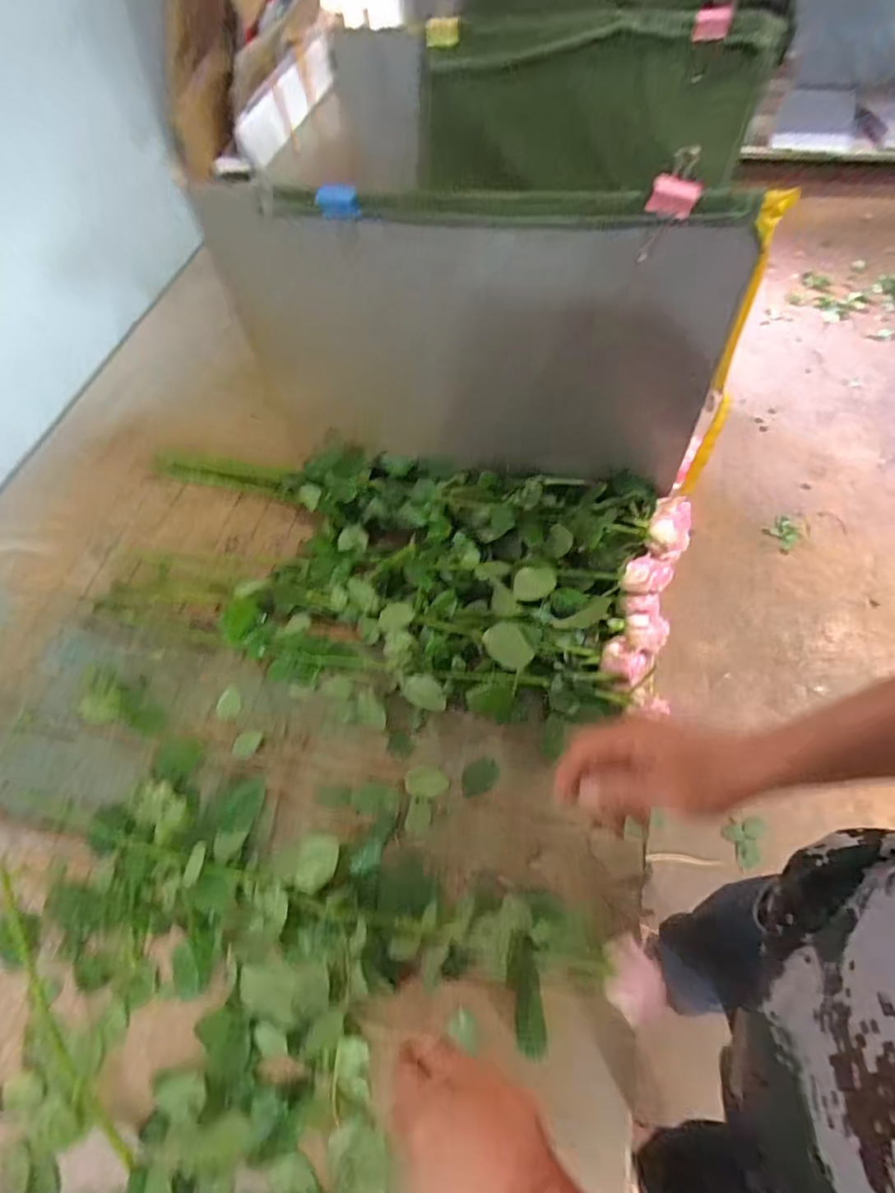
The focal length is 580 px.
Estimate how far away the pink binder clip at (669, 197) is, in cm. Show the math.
Edges: (700, 154), (637, 254)
Real size ≈ 9.5 cm
Size in the image = √((700 − 637)² + (254 − 154)²) = 118 px
Distance from the camera = focal length × real size / size in the image = 580 × 9.5 / 118 = 46.7 cm
